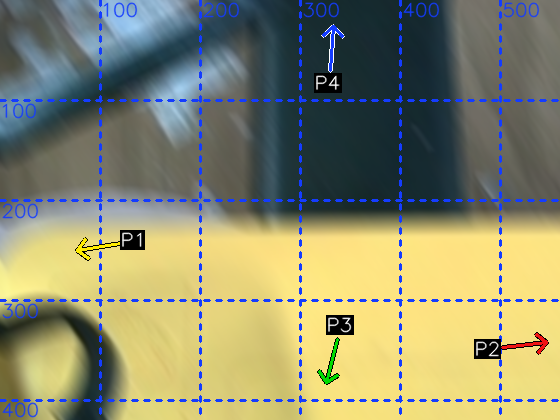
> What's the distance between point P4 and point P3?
~4.8 cm
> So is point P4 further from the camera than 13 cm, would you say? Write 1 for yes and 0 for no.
0
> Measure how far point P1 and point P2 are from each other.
~4.5 cm
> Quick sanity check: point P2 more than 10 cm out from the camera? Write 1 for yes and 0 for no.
0
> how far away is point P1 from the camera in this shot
~8.0 cm
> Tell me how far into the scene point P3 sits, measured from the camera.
~7.6 cm
